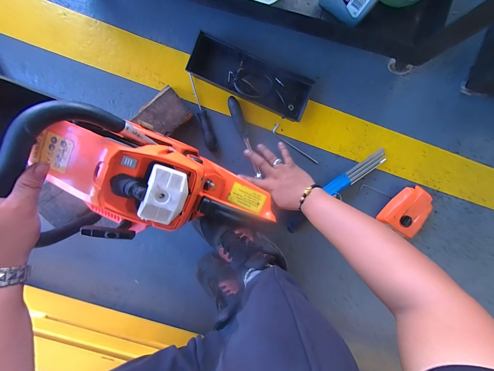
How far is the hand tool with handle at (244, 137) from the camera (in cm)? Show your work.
Edge pixels: (230, 96), (259, 178)
True size across the line of sight ~ 21.0 cm
Apparent size = sqrt((259 - 230)**2 + (178 - 96)**2) = 87 px
Focal length ~ 210 px
Distance = focal length * true size / apparent size = 210 * 21.0 / 87 = 50.7 cm
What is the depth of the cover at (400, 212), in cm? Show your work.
Edge pixels: (422, 187), (394, 230)
True size across the line of sight ~ 12.9 cm
Apparent size = sqrt((422 - 394)**2 + (230 - 187)**2) = 51 px
Distance = focal length * true size / apparent size = 210 * 12.9 / 51 = 53.1 cm
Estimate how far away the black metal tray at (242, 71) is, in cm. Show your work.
Edge pixels: (191, 52), (306, 102)
True size across the line of sight ~ 29.6 cm
Apparent size = sqrt((306 - 191)**2 + (102 - 52)**2) = 125 px
Distance = focal length * true size / apparent size = 210 * 29.6 / 125 = 49.7 cm
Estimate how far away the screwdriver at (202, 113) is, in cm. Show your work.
Edge pixels: (190, 72), (213, 152)
True size across the line of sight ~ 20.0 cm
Apparent size = sqrt((213 - 190)**2 + (152 - 72)**2) = 83 px
Distance = focal length * true size / apparent size = 210 * 20.0 / 83 = 50.6 cm
